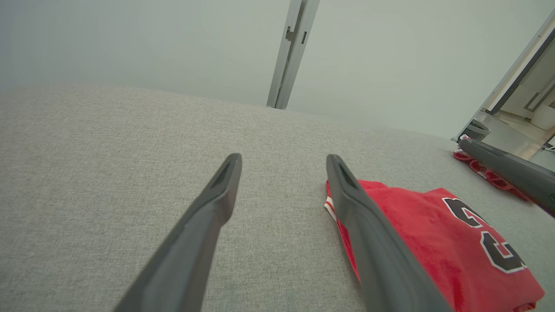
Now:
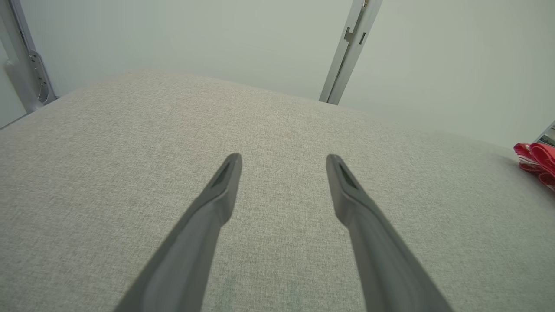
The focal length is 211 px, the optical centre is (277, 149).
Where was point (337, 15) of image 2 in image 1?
[276, 15]
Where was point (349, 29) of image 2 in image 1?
[290, 28]
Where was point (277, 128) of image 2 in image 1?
[206, 147]
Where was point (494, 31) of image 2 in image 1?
[424, 28]
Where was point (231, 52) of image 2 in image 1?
[164, 55]
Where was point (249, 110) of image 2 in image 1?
[174, 127]
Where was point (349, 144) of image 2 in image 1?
[288, 156]
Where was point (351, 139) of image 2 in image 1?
[290, 150]
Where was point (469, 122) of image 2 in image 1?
[409, 114]
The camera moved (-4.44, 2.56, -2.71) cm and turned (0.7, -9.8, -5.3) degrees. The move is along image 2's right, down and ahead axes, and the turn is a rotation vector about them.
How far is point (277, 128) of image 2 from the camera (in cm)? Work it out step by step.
Match in image 1: (206, 147)
Lens distortion: small
Without the rotation = (206, 147) rotated by (-0.7, 9.8, 5.3) degrees = (245, 145)
Shift in x = 245 - 277 = -32 px
Pixels from centre = 245 - 277 = -32 px
Depth = (focal length × move right - pixels from centre × move ahead) / shift = (211 × (-4.44) - (-32) × (-2.71)) / (-32) = (-936.84 - 86.72) / (-32) = -1023.56 / (-32) = 32.0 cm
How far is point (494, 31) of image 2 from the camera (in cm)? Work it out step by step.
Match in image 1: (424, 28)
Lens distortion: too large to triangulate
Estimated depth ≈ 63.1 cm
